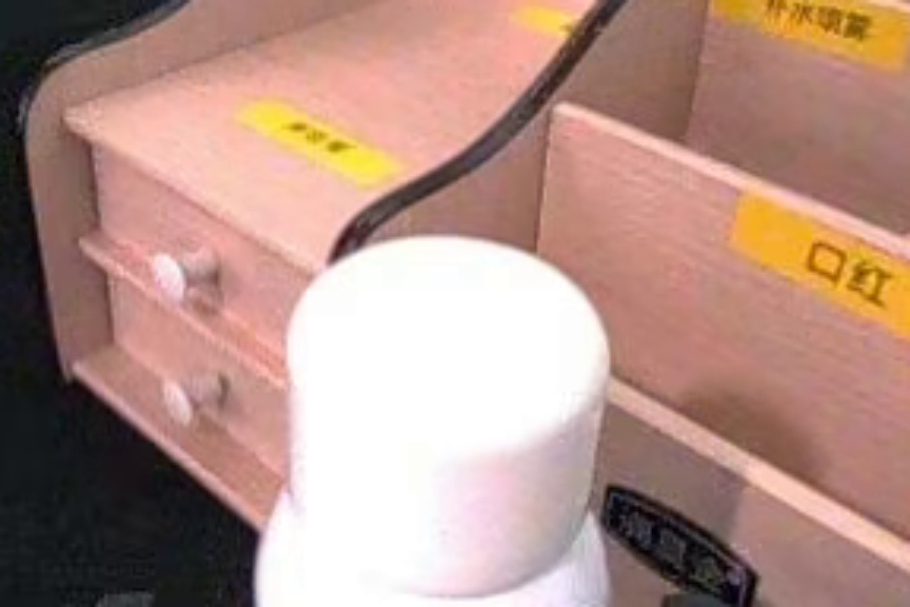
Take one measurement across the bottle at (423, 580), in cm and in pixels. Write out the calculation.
Physical size ≈ 4.2 cm
Edge pixels: (254, 580), (608, 580)
Size in the image = 608 - 254 = 354 px
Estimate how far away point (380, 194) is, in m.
0.282
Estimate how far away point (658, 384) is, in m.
0.278
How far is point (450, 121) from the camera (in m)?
0.313
